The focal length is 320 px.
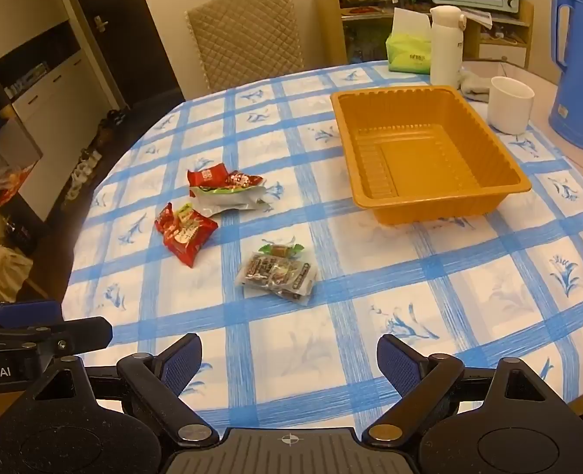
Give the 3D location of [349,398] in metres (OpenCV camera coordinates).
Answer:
(0.053, 0.145, 0.264)

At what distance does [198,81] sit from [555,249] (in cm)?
160.7

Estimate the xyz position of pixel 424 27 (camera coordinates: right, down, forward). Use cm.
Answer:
(30.1, -48.7, 59.0)

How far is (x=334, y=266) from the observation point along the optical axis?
1.181ft

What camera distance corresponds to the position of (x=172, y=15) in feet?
3.872

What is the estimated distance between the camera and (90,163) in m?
2.224

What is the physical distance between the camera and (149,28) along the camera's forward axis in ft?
7.894

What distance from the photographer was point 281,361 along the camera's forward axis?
0.300 metres

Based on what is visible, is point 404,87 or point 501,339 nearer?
point 501,339

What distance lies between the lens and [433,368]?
0.279 feet

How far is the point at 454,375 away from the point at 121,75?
3.626 metres

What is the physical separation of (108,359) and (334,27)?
4.193 feet

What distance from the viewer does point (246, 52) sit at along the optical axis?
1.198 m

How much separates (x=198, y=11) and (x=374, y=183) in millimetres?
1142

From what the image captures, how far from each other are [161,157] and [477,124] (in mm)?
562

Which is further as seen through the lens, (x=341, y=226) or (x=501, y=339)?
(x=341, y=226)

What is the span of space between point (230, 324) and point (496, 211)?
0.360m

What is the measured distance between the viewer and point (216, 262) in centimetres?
39.7

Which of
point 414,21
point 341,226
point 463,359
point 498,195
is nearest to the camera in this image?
point 463,359

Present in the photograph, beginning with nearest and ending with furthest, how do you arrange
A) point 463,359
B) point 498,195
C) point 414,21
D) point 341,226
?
1. point 463,359
2. point 498,195
3. point 341,226
4. point 414,21

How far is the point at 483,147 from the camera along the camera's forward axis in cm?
38.5

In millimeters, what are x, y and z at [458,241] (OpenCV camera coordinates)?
(198, 2, 349)

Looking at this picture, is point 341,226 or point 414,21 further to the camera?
point 414,21
